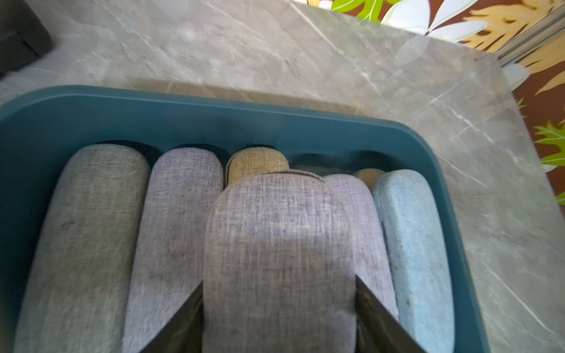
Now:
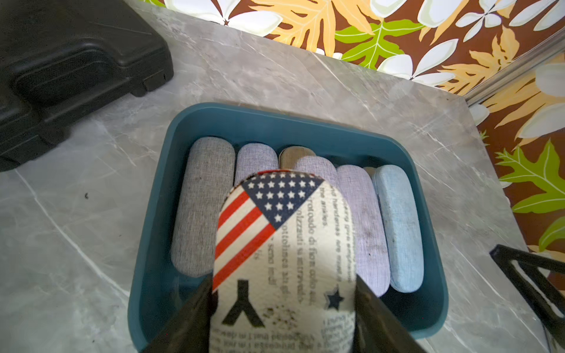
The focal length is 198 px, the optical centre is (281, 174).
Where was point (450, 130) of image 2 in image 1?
[479, 102]
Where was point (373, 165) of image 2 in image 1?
[375, 166]
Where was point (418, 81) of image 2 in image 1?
[436, 36]
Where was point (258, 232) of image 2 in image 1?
out of view
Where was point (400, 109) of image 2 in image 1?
[413, 76]
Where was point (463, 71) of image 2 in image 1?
[500, 16]
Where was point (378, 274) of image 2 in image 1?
out of view
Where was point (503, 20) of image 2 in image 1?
out of view
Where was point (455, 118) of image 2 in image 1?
[485, 85]
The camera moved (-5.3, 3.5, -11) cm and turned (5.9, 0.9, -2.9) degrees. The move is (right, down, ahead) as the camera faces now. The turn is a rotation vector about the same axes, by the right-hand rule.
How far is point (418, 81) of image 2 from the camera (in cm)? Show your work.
Same point in image 1: (436, 36)
Lens distortion: small, but non-square pixels can throw off triangulation
Depth by eye ≈ 56.5 cm
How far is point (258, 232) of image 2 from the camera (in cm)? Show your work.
Same point in image 1: out of view, so can't triangulate
Depth by eye ≈ 7.7 cm
